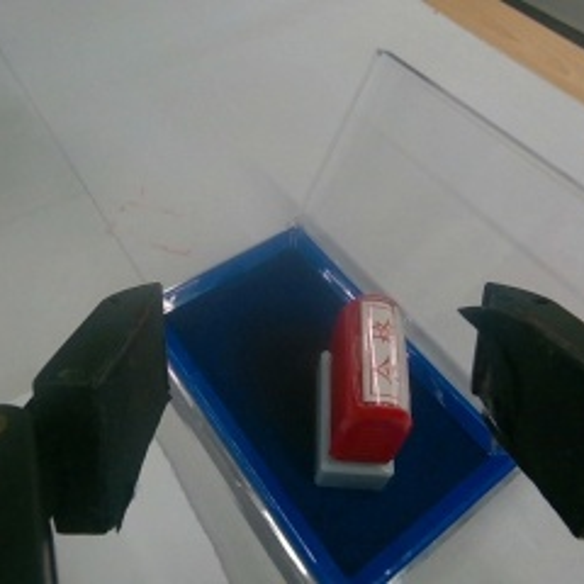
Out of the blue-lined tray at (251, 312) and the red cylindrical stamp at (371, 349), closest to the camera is the red cylindrical stamp.
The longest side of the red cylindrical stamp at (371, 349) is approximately 1.9 inches.
